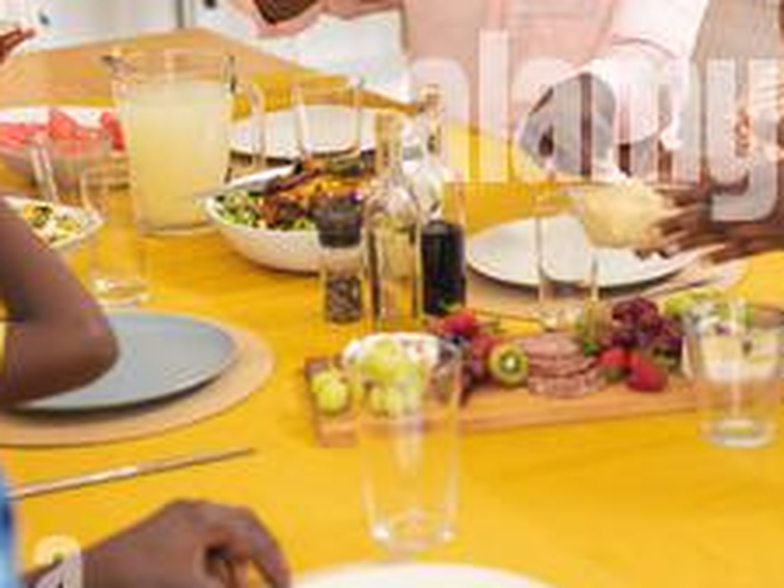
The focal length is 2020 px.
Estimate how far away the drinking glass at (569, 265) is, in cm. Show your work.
Edge pixels: (565, 183), (564, 330)
Physical size ≈ 14.0 cm
Size in the image = √((565 - 564)² + (330 - 183)²) = 147 px
Distance from the camera = focal length · physical size / size in the image = 2020 · 14.0 / 147 = 192.4 cm
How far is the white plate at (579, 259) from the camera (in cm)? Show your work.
Edge pixels: (465, 256), (691, 257)
Physical size ≈ 22.5 cm
Size in the image = √((691 - 465)² + (257 - 256)²) = 226 px
Distance from the camera = focal length · physical size / size in the image = 2020 · 22.5 / 226 = 201.1 cm
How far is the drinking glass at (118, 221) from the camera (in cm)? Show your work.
Edge pixels: (102, 157), (122, 305)
Physical size ≈ 16.3 cm
Size in the image = √((122 - 102)² + (305 - 157)²) = 149 px
Distance from the camera = focal length · physical size / size in the image = 2020 · 16.3 / 149 = 221.0 cm
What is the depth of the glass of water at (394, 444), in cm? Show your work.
Edge pixels: (393, 331), (426, 552)
Physical size ≈ 15.7 cm
Size in the image = √((426 - 393)² + (552 - 331)²) = 223 px
Distance from the camera = focal length · physical size / size in the image = 2020 · 15.7 / 223 = 142.2 cm
